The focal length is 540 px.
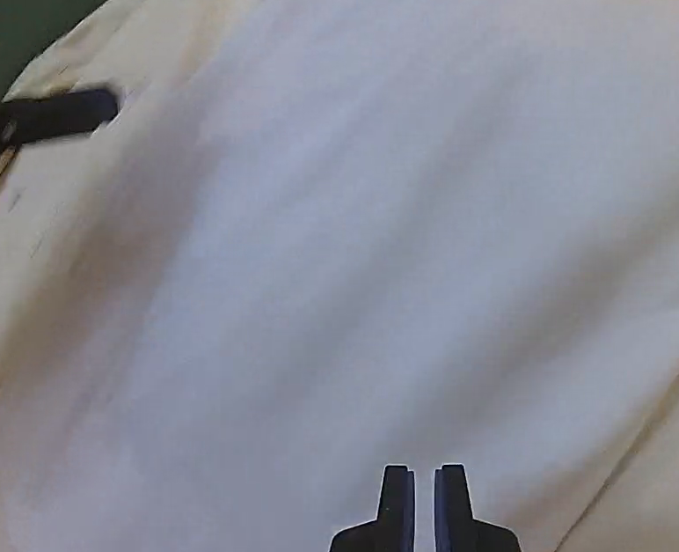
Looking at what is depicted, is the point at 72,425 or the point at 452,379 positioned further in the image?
the point at 72,425

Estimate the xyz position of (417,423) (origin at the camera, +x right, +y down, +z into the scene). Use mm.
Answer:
(33, 63, 225)

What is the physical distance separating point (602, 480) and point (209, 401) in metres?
0.205

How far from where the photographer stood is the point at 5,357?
16.68 inches

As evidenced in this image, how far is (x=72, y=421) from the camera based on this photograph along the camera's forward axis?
341 mm

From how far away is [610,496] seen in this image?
0.583 feet

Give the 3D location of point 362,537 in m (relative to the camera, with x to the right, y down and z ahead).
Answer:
(0.003, 0.048, 0.092)

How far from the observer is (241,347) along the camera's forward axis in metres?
0.291

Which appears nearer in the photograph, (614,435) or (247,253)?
(614,435)

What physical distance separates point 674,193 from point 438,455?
16.1 centimetres

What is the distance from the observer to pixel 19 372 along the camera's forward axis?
401 mm

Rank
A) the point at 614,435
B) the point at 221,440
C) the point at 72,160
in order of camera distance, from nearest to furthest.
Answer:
the point at 614,435
the point at 221,440
the point at 72,160

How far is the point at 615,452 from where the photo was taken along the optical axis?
180mm

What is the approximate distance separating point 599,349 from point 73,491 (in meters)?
0.328

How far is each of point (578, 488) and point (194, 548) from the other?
0.194m

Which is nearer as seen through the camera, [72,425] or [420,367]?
[420,367]

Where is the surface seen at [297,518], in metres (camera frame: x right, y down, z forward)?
(-0.022, 0.111, 0.233)

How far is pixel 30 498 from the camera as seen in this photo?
0.329 meters

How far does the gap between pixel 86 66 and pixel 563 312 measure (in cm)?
68.9

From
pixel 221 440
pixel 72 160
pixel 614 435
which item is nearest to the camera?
pixel 614 435

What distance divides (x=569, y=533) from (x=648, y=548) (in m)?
0.033

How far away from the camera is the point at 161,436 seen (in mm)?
296

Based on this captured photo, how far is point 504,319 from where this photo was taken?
0.735 feet
